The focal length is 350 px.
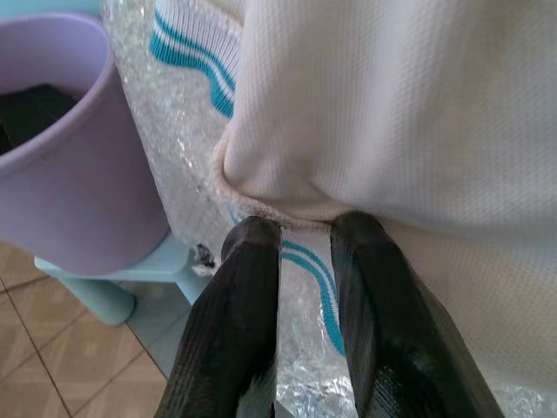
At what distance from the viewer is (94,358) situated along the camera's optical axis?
81.6cm

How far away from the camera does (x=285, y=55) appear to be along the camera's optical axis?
0.214 feet

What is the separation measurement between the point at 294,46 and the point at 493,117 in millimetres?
37

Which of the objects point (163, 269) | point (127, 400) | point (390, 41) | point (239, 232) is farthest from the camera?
point (127, 400)

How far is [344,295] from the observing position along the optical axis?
79mm

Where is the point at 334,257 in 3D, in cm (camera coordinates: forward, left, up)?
(8.9, -1.4, -1.3)

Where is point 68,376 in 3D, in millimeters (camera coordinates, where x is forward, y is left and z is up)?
(807, 484, -398)

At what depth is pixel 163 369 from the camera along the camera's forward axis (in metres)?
0.777

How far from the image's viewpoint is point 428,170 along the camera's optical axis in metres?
0.068

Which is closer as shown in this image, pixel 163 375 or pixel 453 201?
pixel 453 201

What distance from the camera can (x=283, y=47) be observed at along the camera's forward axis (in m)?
0.064

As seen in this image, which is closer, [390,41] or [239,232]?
[390,41]

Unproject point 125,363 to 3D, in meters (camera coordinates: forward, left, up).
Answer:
(0.799, 0.349, -0.365)

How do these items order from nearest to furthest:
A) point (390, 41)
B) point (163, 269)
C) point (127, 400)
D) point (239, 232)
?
point (390, 41), point (239, 232), point (163, 269), point (127, 400)

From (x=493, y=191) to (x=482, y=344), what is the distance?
0.046m

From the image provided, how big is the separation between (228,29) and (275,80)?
0.093 feet

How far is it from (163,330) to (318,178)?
83.9cm

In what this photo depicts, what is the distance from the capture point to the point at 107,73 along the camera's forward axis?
388 millimetres

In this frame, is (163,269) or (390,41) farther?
(163,269)

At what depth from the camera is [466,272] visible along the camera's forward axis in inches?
3.43

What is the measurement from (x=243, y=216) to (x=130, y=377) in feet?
2.797

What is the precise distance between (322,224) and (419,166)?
33 mm

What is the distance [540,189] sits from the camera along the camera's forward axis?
62 mm
